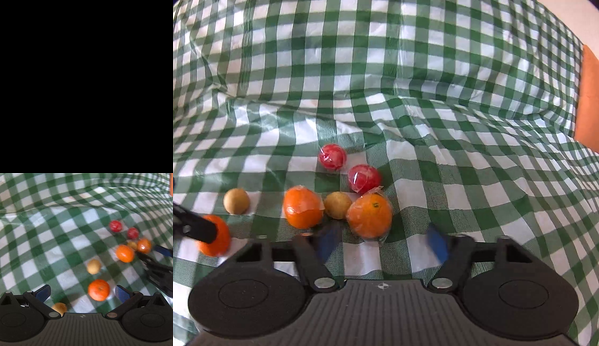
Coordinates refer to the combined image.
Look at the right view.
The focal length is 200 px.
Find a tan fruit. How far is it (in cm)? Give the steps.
Position in the image: (337, 206)
Edges: (331, 217), (342, 191)
Size in pixels = sqrt((342 - 331)^2 + (217 - 191)^2) = 28 px
Actual size: about 2.5 cm
Depth = focal length * actual size / size in pixels = 200 * 2.5 / 28 = 17.9 cm
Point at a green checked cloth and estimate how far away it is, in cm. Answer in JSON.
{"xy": [412, 79], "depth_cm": 36.1}
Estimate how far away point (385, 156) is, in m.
0.22
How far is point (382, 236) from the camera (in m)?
0.17
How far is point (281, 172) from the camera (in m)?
0.20
